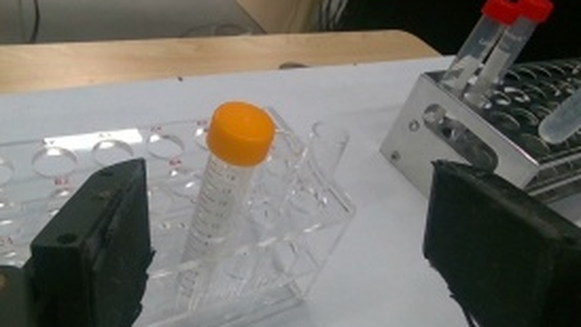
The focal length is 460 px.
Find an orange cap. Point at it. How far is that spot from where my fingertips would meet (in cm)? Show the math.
Where the fingertips would meet: pixel (282, 192), depth: about 11.2 cm
Orange cap: pixel (242, 128), depth: about 14.4 cm
Forward = object depth - fingertip depth = 14.4 - 11.2 = 3.2 cm
Right of the fingertips: about -0.9 cm
Down from the fingertips: about -1.9 cm
Total distance = sqrt(forward^2 + right^2 + down^2) = sqrt(3.2^2 + (-0.9)^2 + (-1.9)^2) = 3.8 cm
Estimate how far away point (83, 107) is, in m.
0.329
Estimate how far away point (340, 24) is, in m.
1.545
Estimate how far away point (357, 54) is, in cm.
55.2
